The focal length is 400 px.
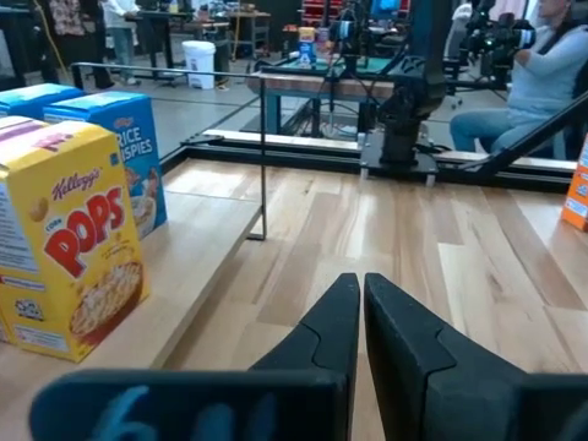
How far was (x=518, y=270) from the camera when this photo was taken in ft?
1.360

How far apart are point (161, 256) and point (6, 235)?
14.9 cm

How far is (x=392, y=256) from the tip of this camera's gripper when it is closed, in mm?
344

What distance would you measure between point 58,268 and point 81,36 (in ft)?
17.389

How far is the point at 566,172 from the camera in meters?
0.641

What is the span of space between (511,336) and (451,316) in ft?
0.170

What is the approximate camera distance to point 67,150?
0.220 m

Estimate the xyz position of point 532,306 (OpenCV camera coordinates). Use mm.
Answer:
(229, 83, 359)

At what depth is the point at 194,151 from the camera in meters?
0.721

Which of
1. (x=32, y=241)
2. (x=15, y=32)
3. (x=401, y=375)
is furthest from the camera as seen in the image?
(x=15, y=32)

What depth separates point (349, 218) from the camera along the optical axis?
52.0 centimetres

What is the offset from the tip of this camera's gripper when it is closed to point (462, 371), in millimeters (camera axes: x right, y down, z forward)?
(5, 2, -53)

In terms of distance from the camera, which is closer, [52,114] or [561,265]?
[52,114]

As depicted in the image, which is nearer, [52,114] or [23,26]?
[52,114]

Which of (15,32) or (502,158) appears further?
(15,32)

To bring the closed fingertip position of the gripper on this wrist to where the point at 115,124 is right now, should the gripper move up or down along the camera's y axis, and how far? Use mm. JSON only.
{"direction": "up", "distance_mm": 96}

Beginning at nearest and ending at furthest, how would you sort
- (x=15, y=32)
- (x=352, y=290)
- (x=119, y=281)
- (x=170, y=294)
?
(x=352, y=290) < (x=119, y=281) < (x=170, y=294) < (x=15, y=32)

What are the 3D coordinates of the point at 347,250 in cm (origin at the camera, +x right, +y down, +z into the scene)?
(6.2, 3.4, 45.0)

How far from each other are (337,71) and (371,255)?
1.538 metres

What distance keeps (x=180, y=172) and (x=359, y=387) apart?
1.585 ft

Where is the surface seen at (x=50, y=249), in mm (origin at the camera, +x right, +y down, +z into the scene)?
(-125, 15, 216)

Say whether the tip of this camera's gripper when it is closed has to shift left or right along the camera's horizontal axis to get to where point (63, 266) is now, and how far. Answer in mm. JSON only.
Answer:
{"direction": "left", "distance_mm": 144}

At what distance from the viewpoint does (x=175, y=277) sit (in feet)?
1.070

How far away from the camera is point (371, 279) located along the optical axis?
9.8cm

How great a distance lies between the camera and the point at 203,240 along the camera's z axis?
378 mm

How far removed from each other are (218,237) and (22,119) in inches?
6.93

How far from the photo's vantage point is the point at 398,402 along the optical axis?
0.071 m
